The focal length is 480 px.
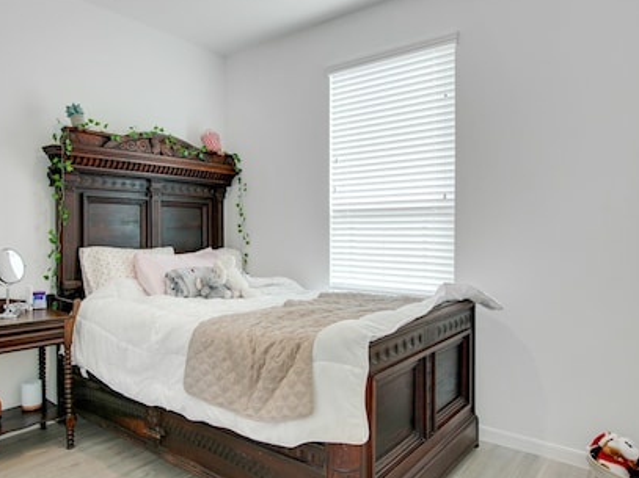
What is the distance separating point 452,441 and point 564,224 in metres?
1.32

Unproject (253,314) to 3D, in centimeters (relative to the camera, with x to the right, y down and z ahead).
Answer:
(-33, 37, 231)

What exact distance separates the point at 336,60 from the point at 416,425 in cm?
263

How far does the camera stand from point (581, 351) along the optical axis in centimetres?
279

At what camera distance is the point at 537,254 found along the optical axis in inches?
114

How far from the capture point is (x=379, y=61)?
3446 mm

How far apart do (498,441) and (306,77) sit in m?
2.88

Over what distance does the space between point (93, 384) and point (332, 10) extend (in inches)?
120

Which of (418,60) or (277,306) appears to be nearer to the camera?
(277,306)

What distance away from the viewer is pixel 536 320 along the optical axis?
2904mm

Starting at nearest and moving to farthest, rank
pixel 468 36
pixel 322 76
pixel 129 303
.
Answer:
pixel 129 303 → pixel 468 36 → pixel 322 76

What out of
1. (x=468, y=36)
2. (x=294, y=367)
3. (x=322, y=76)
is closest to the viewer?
(x=294, y=367)

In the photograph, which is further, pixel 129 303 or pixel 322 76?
pixel 322 76

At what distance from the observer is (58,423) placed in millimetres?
2954

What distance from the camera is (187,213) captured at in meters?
3.89

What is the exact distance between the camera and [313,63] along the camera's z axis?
3798mm

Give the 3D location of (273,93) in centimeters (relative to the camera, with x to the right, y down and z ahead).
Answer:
(-40, -123, 403)

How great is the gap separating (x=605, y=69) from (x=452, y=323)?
1550mm

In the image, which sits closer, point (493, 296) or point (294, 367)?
point (294, 367)

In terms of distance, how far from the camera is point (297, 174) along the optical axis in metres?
3.88

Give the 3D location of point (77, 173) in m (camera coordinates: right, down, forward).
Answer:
(-1.63, -0.45, 3.05)

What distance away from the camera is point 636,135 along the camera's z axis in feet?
8.72

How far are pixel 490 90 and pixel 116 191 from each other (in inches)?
101
